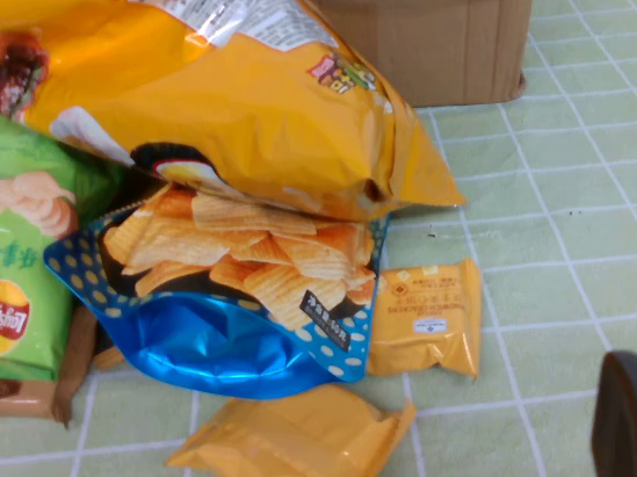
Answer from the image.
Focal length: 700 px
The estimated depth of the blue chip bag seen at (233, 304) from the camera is 26 centimeters.
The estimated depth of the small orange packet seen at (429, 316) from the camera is 31 centimeters.
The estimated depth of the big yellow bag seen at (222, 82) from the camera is 27 centimeters.
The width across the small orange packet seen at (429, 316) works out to 5 centimeters.
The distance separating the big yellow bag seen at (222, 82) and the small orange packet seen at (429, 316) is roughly 13 centimeters.
